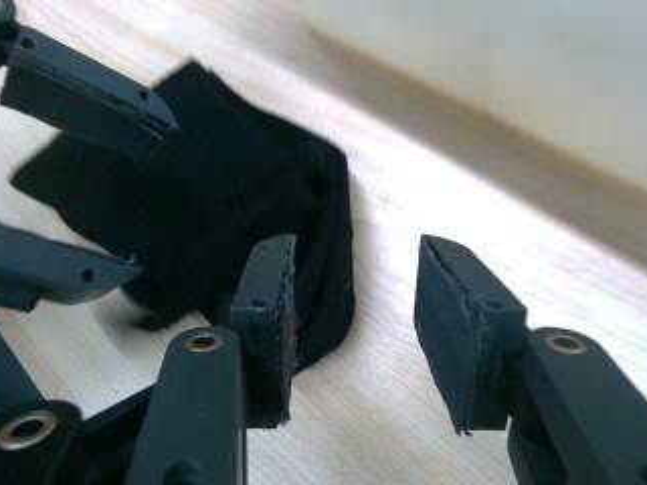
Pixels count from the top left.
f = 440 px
**From this vantage point, how far off is the spot at pixel (639, 298)? Report lengths in inches. Round it.**
From the lens, the spot at pixel (639, 298) is about 5 in away.

**The cloth at (213, 190) closer than 9.4 in to the lens?**
yes

**Give the depth of the spot at pixel (379, 57) relative to the camera. Report lengths in inches. Round it.**
The spot at pixel (379, 57) is at a depth of 7 in.

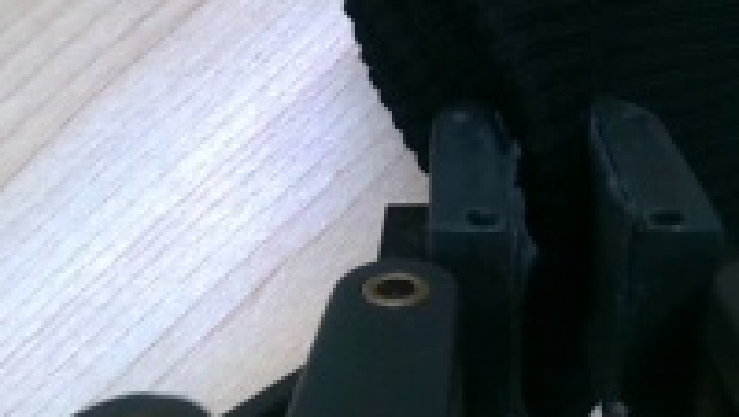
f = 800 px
**From this vantage point, how far off is the spot at pixel (659, 219)? Report lengths in inches. Round it.**
From the lens, the spot at pixel (659, 219) is about 3 in away.

**The spot at pixel (537, 319) closer than 1.8 in to the lens?**
no

**Give the depth of the spot at pixel (678, 20) relative to the camera. Report lengths in inches. Round it.**
The spot at pixel (678, 20) is at a depth of 5 in.

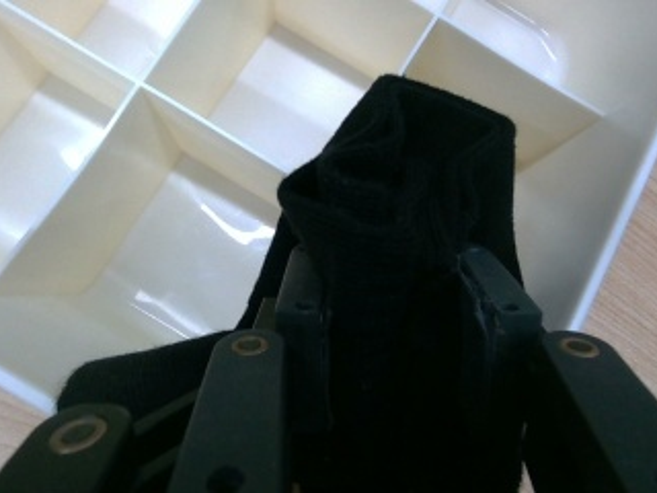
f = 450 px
**From this vantage point, how far off is the divided organizer tray at (631, 194)? Report lengths in inches. Round it.**
From the lens, the divided organizer tray at (631, 194) is about 4 in away.

**The spot at pixel (403, 339) closer than 1.6 in to the lens?**
no

**Give the depth of the spot at pixel (111, 138) relative to the camera. Report lengths in inches. Round it.**
The spot at pixel (111, 138) is at a depth of 5 in.

